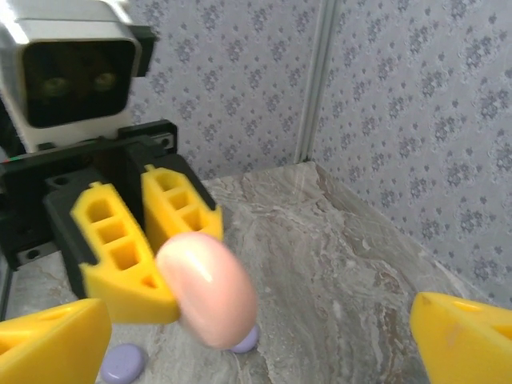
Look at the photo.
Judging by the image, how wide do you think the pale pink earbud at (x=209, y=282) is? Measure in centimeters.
Somewhere near 2.8 centimeters.
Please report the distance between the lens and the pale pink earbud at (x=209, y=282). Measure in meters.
Around 0.112 meters.
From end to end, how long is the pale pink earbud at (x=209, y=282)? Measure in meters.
0.046 meters end to end.
